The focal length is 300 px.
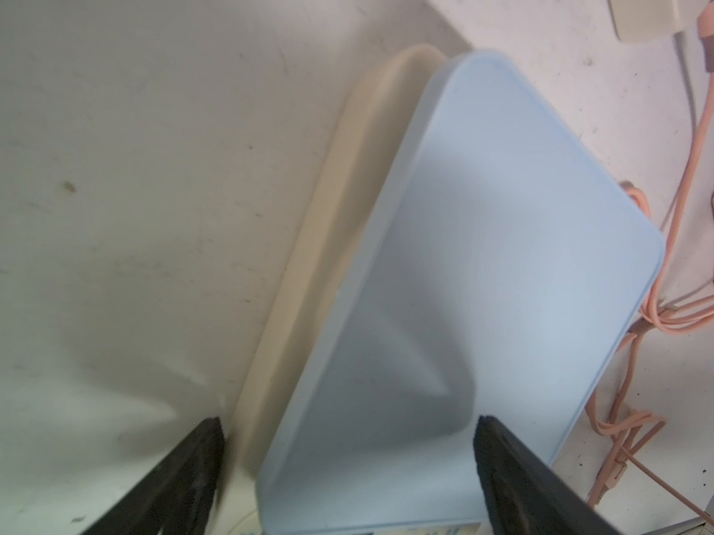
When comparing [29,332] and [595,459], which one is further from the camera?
[595,459]

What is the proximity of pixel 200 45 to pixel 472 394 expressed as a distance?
0.385 ft

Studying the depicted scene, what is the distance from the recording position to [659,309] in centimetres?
21.2

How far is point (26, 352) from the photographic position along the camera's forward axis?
7.1cm

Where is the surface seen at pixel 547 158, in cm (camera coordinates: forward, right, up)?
(8.3, 5.2, 2.8)

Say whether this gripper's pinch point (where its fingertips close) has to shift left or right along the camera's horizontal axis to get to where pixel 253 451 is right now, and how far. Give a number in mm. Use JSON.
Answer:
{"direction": "left", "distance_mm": 30}

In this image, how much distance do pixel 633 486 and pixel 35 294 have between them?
1.573 ft

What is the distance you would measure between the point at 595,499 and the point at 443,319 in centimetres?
31.4

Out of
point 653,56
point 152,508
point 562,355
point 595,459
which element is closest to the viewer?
point 152,508

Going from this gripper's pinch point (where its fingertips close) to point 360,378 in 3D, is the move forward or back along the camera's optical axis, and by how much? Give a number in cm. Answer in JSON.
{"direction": "back", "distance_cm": 1.7}

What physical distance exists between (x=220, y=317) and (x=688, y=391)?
1.407 ft

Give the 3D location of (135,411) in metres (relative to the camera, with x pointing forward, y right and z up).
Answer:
(0.086, -0.064, -0.039)

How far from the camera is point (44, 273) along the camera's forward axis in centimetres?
6.9

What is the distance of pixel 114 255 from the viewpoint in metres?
0.073

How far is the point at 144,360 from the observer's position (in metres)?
0.083

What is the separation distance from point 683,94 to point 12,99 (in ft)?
0.844

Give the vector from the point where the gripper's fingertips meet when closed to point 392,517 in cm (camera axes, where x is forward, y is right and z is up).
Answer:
(0.3, 1.3, -2.7)

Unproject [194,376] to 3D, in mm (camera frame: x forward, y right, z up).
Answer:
(90, -49, -31)

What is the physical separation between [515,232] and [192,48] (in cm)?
9.3

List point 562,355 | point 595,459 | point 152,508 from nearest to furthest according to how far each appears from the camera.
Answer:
point 152,508 → point 562,355 → point 595,459

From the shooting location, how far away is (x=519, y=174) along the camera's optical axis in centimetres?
8.1

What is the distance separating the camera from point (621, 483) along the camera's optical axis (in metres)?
0.295

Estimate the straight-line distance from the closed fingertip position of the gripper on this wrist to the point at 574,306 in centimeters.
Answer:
8.7

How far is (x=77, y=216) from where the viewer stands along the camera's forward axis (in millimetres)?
68

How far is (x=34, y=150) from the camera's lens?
0.062 metres

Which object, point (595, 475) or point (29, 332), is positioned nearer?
point (29, 332)
